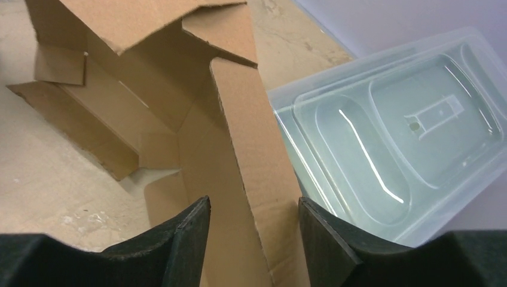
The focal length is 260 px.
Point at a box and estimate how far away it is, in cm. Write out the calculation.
Location: (393, 121)
Opposite edges: (378, 53), (438, 229)
Size in the image = √((438 - 378)² + (229 - 53)²) = 186 px
Physical size ≈ 20.2 cm
Depth = focal length · physical size / size in the image = 260 · 20.2 / 186 = 28.2 cm
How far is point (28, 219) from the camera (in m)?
0.320
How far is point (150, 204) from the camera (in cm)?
36.7
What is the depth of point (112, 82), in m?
0.390
